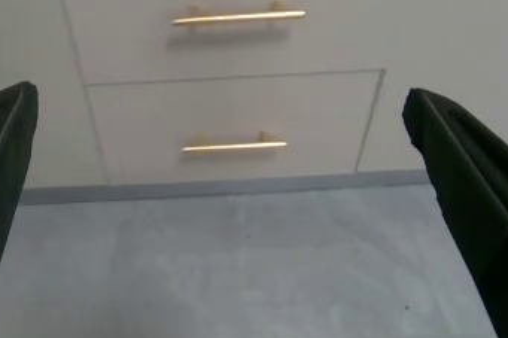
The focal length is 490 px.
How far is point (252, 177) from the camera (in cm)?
84.3
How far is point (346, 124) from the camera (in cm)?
73.3
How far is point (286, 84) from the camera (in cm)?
66.5
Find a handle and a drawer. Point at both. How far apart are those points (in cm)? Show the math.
Handle: pixel (265, 142), depth ≈ 76.7 cm
Drawer: pixel (307, 110), depth ≈ 70.8 cm
Gap across the image ≈ 7.1 cm
Depth gap = 76.7 - 70.8 = 5.9 cm
Total distance = √(gap across the image² + depth gap²) = √(7.1² + 5.9²) = 9.2 cm
